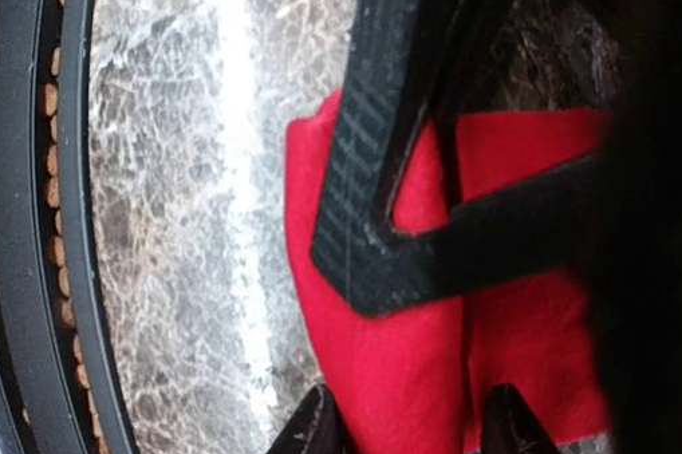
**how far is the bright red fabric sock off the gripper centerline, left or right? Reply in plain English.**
My estimate is 0.3 centimeters to the left.

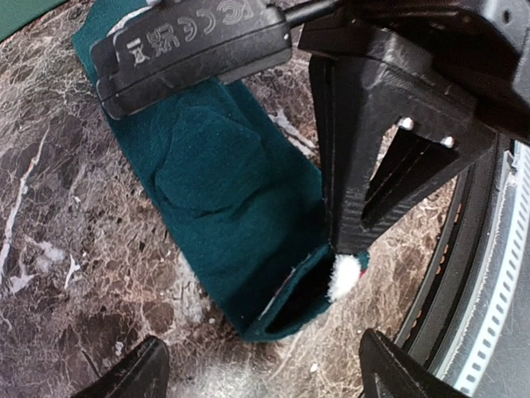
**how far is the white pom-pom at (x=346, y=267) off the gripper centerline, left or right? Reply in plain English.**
My estimate is 3.5 centimeters to the right.

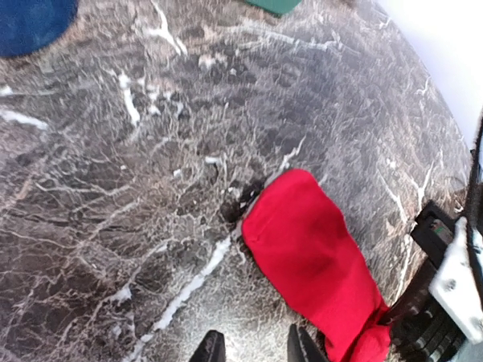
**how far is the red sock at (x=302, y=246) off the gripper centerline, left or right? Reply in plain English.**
My estimate is 3.1 centimeters to the right.

